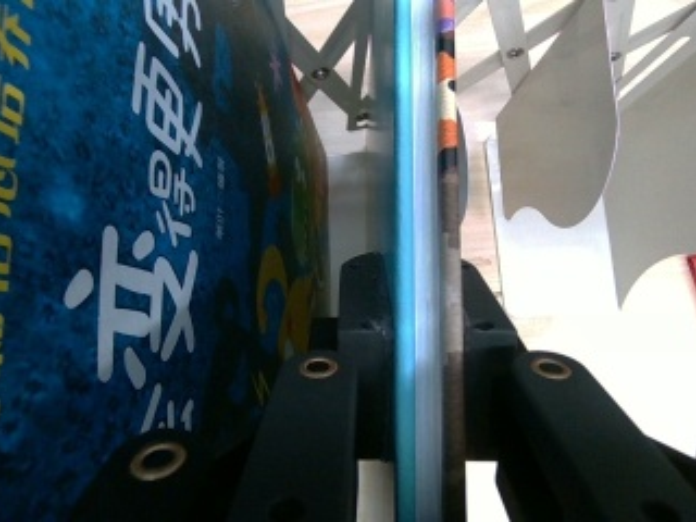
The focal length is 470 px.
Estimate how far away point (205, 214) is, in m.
0.116
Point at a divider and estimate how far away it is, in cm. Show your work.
Position in the image: (555, 120)
Endpoints: (549, 47), (566, 227)
Size in pixels = sqrt((566 - 549)^2 + (227 - 47)^2) = 181 px
Physical size ≈ 9.9 cm
Depth = focal length * physical size / size in pixels = 470 * 9.9 / 181 = 25.7 cm
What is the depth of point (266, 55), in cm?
17.7
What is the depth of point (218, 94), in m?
0.128
